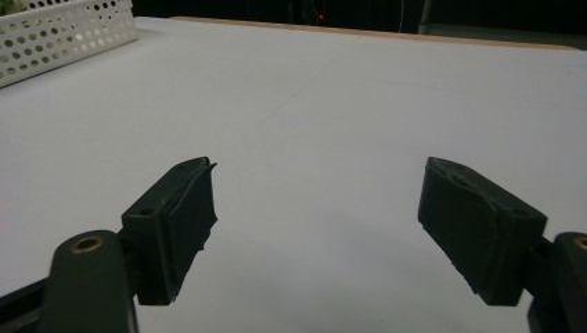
Input: From where the camera stands, is the point at <182, 38> or the point at <25, 181> closer?
Output: point at <25, 181>
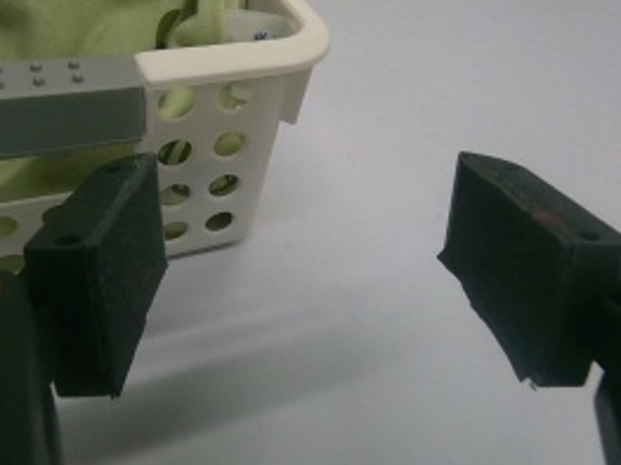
Input: From where the camera stands, is the point at <534, 393> or the point at <275, 105> closer?
Output: point at <275, 105>
